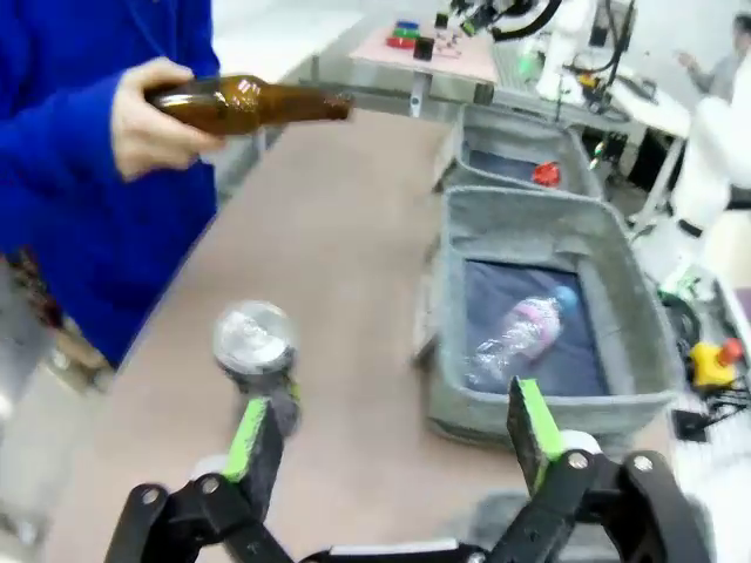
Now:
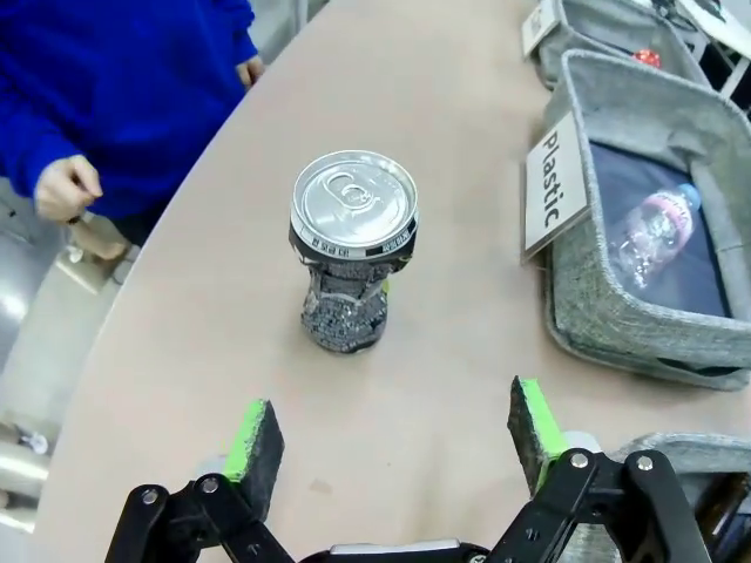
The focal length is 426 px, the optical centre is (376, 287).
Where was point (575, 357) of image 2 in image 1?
[452, 440]
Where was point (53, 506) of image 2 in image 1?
[55, 544]
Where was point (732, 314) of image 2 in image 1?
[609, 392]
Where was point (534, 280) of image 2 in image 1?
[417, 382]
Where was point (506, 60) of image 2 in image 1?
[416, 193]
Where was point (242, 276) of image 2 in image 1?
[197, 385]
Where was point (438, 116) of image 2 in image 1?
[351, 254]
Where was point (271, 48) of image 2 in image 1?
[239, 169]
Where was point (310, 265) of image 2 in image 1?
[233, 379]
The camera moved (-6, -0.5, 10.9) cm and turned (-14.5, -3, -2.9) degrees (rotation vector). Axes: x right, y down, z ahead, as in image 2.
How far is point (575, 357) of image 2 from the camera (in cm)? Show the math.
Same point in image 1: (452, 440)
Lens distortion: too large to triangulate
Estimated depth ≈ 28.5 cm
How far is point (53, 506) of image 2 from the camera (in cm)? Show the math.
Same point in image 1: (55, 544)
Lens distortion: too large to triangulate
Estimated depth ≈ 20.0 cm
